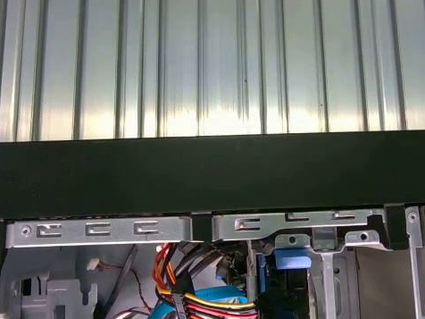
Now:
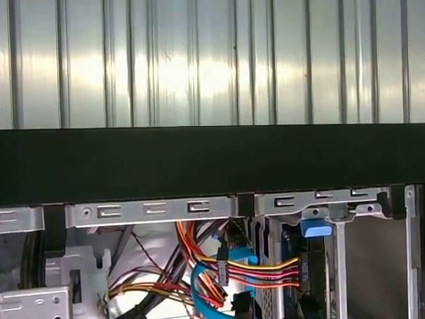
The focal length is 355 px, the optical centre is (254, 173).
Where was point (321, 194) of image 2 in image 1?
[294, 216]
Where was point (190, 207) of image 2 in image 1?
[137, 228]
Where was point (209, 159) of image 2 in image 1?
[158, 173]
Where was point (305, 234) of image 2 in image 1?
[278, 265]
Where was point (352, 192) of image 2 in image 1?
[334, 214]
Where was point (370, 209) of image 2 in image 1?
[363, 237]
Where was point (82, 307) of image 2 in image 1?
out of view
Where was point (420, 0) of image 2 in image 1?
out of view
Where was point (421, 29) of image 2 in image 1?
out of view
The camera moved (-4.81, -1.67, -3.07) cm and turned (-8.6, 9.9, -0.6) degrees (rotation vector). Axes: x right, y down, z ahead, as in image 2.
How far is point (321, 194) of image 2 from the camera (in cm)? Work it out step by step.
Same point in image 1: (294, 216)
Lens distortion: small
Without the rotation = (294, 216) rotated by (8.6, -9.9, 0.6) degrees = (232, 162)
Disparity in x = 232 - 321 = -89 px
Pixels from centre = 232 - 254 = -22 px
Depth = (focal length × move right - pixels from centre × move ahead) / disparity = (355 × (-4.81) - (-22) × (-3.07)) / (-89) = (-1707.55 - 67.54) / (-89) = -1775.09 / (-89) = 19.9 cm
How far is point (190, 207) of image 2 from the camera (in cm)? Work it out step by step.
Same point in image 1: (137, 228)
Lens distortion: small
Without the rotation = (137, 228) rotated by (8.6, -9.9, 0.6) degrees = (66, 175)
Disparity in x = 66 - 190 = -124 px
Pixels from centre = 66 - 254 = -188 px
Depth = (focal length × move right - pixels from centre × move ahead) / disparity = (355 × (-4.81) - (-188) × (-3.07)) / (-124) = (-1707.55 - 577.16) / (-124) = -2284.71 / (-124) = 18.4 cm
